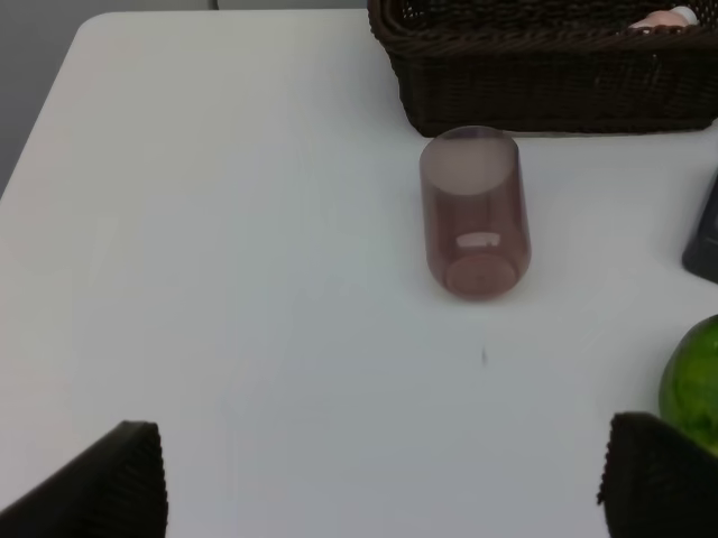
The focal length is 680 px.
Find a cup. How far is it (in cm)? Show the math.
Location: (475, 213)
Edges: (467, 126), (483, 299)
Apparent size = √((483 − 467)² + (299 − 126)²) = 174 px
True size ≈ 11.1 cm
Depth = focal length × true size / apparent size = 680 × 11.1 / 174 = 43.4 cm
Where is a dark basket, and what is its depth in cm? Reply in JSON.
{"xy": [527, 90], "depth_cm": 46.3}
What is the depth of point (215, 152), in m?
0.513
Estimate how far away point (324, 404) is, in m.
0.383
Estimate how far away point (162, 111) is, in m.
0.544
